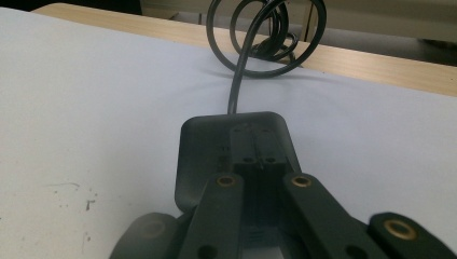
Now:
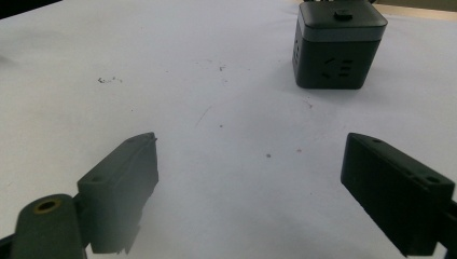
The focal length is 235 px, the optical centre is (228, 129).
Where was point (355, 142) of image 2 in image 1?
on the gripper
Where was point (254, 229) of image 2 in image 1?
out of view
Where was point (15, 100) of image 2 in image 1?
out of view
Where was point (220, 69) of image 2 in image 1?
[86, 207]
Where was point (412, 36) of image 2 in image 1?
[349, 114]
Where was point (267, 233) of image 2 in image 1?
out of view
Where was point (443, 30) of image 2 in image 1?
[382, 103]
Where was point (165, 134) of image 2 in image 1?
out of view
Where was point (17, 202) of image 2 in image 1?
out of view
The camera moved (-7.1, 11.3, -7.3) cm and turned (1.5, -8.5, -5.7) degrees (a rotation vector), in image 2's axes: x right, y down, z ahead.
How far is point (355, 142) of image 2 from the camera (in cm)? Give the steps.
Same point in image 1: it moves with the camera, so can't triangulate
Depth by eye ≈ 8.8 cm
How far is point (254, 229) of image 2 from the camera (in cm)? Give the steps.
Same point in image 1: out of view, so can't triangulate
Depth by eye ≈ 12.8 cm
